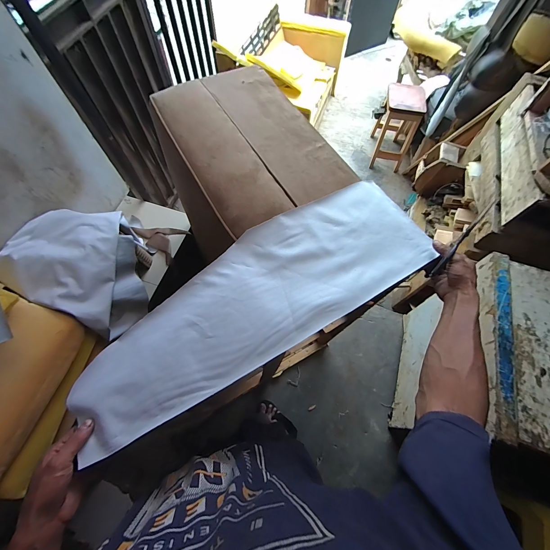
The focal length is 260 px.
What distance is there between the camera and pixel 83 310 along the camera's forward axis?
0.812 m

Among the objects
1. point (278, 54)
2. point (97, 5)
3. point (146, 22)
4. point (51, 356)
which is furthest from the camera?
point (278, 54)

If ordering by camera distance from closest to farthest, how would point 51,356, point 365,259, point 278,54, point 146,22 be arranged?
point 365,259
point 51,356
point 146,22
point 278,54

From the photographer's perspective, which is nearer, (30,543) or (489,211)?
(30,543)

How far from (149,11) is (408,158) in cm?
188.4

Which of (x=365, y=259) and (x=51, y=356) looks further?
(x=51, y=356)

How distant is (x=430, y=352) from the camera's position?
0.449 m

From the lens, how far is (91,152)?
1056 millimetres

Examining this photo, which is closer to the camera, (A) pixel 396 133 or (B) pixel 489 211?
(B) pixel 489 211

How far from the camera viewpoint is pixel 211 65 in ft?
5.577

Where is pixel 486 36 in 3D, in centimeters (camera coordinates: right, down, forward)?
(108.1, -121.9, 135.1)

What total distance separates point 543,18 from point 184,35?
1709mm

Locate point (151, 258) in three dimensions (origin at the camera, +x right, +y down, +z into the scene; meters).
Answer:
(-0.547, -0.075, 1.174)

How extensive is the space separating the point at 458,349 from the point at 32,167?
1.272 metres

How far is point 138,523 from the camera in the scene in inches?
13.20

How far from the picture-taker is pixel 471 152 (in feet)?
4.476

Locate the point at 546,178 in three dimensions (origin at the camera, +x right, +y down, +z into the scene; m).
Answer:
(0.832, -0.295, 0.811)

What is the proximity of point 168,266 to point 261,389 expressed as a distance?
0.737 meters

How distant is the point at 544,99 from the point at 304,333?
123.2 cm

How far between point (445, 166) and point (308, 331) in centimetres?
143.5

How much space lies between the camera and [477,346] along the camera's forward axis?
1.381 ft

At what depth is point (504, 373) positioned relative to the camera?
0.726m

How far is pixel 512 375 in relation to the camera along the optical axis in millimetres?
725
